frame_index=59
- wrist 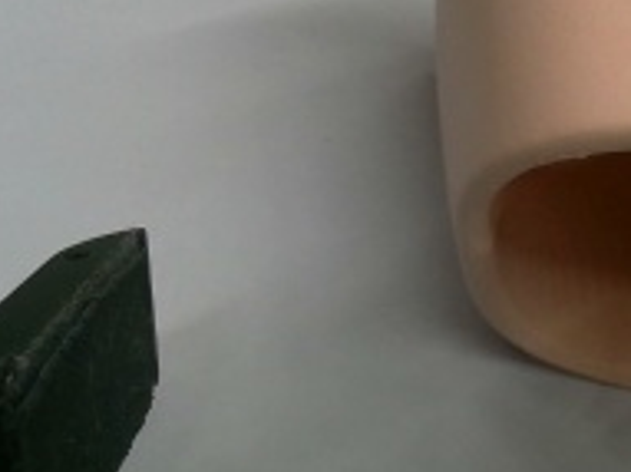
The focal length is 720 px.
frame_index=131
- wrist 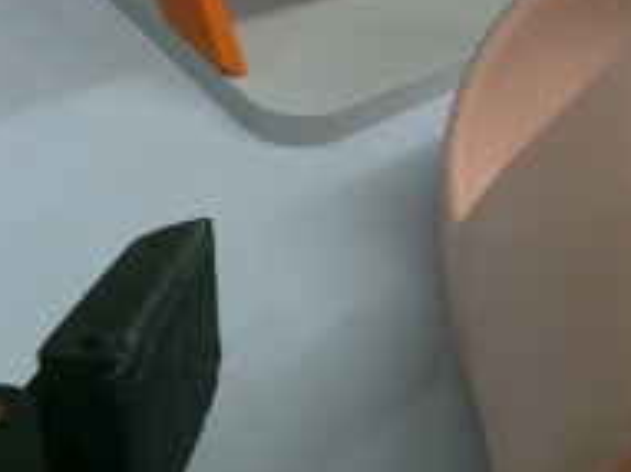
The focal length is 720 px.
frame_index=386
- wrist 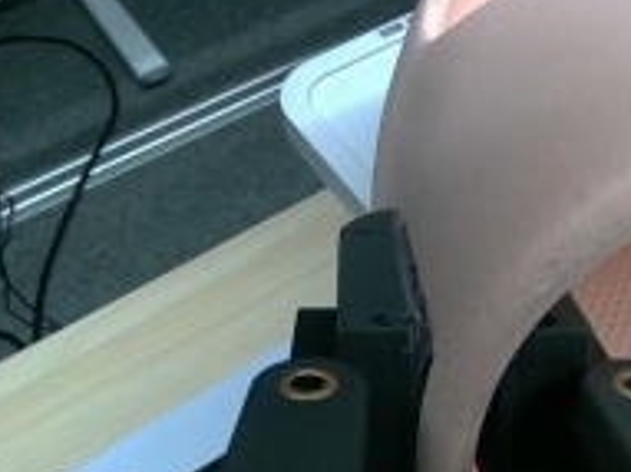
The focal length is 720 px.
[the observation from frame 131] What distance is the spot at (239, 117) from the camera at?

22.5 cm

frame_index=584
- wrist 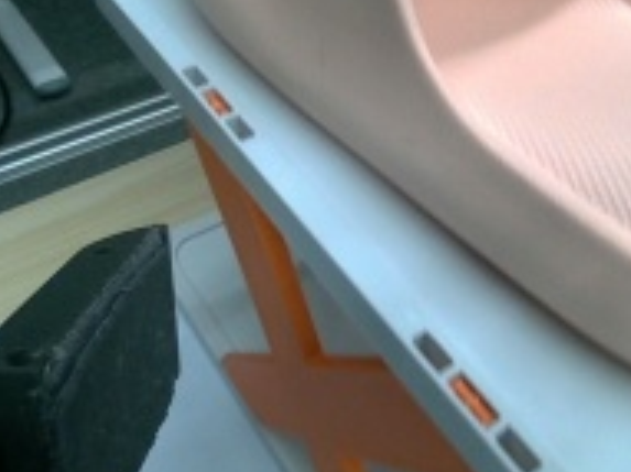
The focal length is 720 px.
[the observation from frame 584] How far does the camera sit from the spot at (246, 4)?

20.1 cm

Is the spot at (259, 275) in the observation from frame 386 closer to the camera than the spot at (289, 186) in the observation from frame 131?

nope

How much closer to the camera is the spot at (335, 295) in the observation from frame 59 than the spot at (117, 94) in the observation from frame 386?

137.8 cm

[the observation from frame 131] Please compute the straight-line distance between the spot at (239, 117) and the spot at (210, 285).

13.7 cm

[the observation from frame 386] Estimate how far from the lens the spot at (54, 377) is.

41.2 cm

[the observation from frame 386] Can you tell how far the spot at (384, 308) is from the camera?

7.9 cm

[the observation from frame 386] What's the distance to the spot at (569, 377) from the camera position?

7.6 cm

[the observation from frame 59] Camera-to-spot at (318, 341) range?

15.3 cm

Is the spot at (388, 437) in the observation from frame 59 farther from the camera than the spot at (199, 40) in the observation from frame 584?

nope

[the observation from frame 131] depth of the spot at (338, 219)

20.1 cm

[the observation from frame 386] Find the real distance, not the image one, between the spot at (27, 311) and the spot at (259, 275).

92.9 cm

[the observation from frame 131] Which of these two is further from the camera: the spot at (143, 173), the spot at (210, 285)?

the spot at (143, 173)

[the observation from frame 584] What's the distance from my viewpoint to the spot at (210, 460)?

31.5 cm

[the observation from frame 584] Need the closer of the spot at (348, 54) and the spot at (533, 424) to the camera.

the spot at (533, 424)

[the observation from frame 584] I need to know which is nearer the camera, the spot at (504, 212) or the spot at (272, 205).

the spot at (504, 212)

